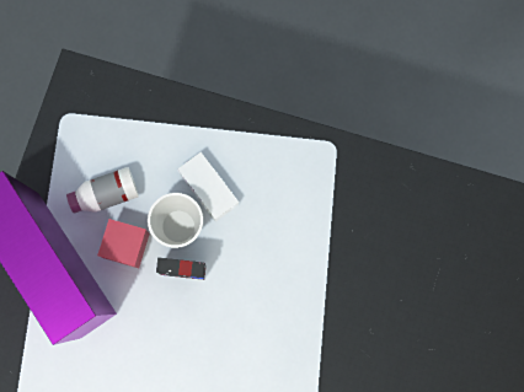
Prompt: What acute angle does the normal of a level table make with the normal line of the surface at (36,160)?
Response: 0°.

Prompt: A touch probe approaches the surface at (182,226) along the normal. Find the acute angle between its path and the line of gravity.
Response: 0°.

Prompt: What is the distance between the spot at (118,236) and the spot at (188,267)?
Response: 11.3 centimeters.

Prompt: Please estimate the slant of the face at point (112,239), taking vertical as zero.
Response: 90°.

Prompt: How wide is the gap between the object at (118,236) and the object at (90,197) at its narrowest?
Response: 2.1 centimeters.

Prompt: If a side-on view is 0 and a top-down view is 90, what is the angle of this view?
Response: 80°.

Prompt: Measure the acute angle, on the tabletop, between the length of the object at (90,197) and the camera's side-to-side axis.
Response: 20°.

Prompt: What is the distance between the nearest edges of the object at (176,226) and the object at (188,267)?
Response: 1.6 centimeters.

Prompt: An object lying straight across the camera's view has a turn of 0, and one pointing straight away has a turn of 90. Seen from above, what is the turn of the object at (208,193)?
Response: 53°.

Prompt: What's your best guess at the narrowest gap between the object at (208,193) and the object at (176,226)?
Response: 1.7 centimeters.

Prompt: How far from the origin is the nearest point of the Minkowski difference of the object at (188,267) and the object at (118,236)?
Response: 3.1 centimeters.

